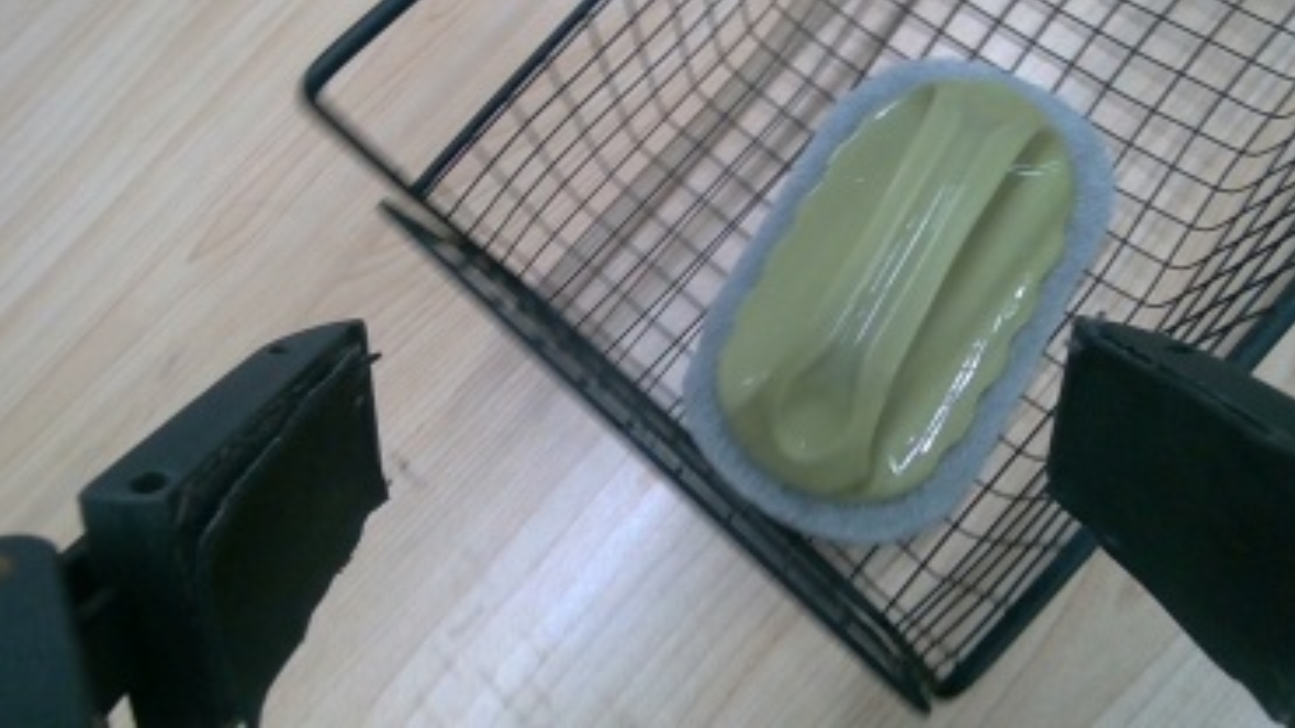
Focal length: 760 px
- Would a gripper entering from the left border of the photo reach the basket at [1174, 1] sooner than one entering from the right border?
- no
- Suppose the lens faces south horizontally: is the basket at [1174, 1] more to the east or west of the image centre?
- west
